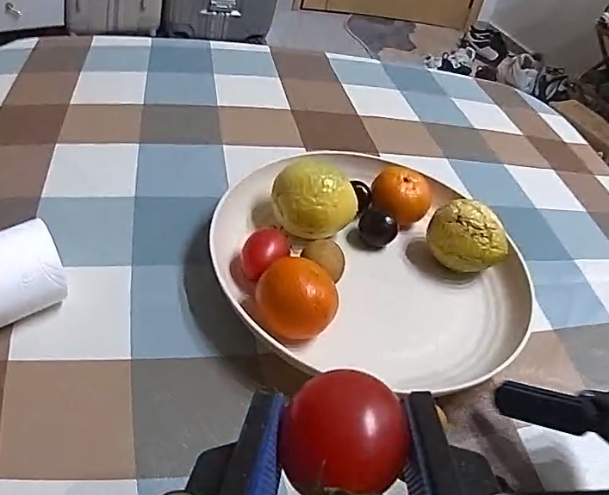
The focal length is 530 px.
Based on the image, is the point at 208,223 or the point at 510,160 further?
the point at 510,160

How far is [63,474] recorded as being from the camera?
0.661ft

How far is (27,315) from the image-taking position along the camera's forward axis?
0.25 m

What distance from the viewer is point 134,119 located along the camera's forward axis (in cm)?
41.4

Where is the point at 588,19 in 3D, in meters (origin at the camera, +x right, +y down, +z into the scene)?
(1.122, -0.935, 1.768)

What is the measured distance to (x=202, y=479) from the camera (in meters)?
0.09

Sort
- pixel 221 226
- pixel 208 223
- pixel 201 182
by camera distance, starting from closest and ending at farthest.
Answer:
1. pixel 221 226
2. pixel 208 223
3. pixel 201 182

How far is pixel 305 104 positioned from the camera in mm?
483

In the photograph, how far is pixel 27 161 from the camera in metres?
0.35

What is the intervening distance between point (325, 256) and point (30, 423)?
17.9cm

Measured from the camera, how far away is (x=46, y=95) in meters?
0.42

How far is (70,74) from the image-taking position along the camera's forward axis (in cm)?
45.3

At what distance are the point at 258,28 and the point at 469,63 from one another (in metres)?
0.80

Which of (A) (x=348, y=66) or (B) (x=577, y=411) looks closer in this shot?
(B) (x=577, y=411)

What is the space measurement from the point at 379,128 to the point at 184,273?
255mm

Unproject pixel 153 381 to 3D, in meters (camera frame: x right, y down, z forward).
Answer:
(-0.075, 0.065, 0.248)

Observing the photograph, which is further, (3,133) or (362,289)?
(3,133)

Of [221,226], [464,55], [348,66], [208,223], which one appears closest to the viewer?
[221,226]

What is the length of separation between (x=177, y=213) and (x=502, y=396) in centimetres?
22.7

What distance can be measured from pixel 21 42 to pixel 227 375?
1.519 ft

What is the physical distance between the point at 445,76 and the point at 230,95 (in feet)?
0.97

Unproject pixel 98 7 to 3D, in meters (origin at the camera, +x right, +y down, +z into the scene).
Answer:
(-0.617, -0.710, 1.371)

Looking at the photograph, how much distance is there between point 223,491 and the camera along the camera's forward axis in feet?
0.26
